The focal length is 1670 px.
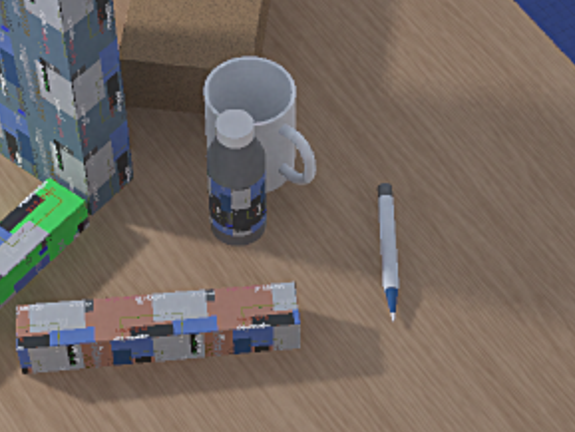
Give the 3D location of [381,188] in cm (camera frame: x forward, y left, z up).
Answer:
(147.3, -8.2, 2.5)

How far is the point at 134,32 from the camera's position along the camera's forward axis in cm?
150.6

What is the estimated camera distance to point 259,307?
1.367 m

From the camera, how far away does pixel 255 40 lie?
150.4 centimetres

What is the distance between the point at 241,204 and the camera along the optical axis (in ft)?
4.598

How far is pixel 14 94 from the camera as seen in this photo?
1407 mm

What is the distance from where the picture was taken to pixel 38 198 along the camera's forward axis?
4.705ft

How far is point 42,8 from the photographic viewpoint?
127.8 cm

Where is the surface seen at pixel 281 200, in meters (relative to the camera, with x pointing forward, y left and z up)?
(1.479, 0.005, 0.014)

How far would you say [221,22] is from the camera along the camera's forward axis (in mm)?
1514

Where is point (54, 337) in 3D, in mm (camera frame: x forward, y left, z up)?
(1350, 181, -96)

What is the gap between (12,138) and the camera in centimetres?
146.7
